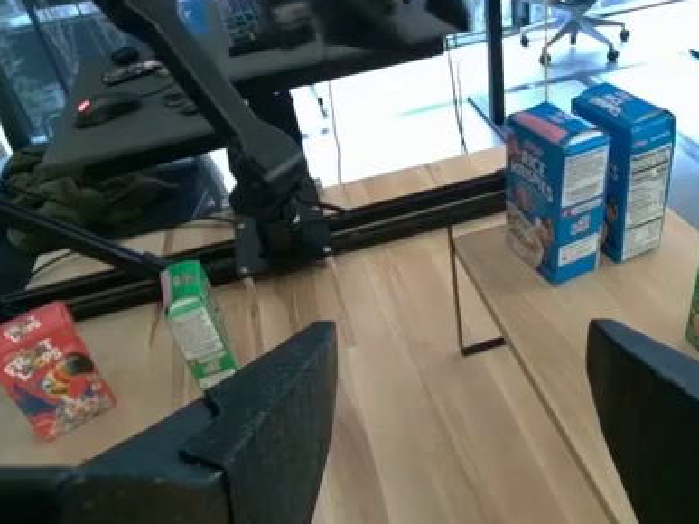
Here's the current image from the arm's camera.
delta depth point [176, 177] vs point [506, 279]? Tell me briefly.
Relative to point [506, 279], point [176, 177] is further back by 44.7 inches.
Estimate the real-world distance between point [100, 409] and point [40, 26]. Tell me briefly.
The distance of point [100, 409] from point [40, 26] is about 56.0 inches.
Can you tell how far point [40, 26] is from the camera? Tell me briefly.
From where the picture was taken, point [40, 26] is about 65.7 inches away.
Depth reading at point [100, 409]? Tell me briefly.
In camera coordinates, point [100, 409] has a depth of 25.5 inches.
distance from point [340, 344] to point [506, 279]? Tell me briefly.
Straight-line distance, point [340, 344] to point [506, 279]: 9.8 inches.
